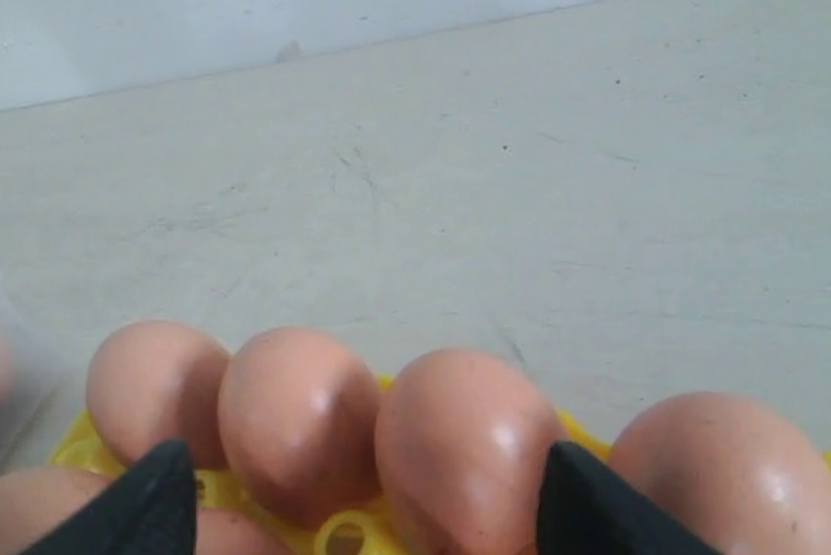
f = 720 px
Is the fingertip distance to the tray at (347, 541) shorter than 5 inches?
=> Yes
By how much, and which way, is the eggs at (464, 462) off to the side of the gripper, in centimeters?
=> Right by 1.9 centimeters
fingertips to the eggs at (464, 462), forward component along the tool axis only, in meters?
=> About 0.022 meters
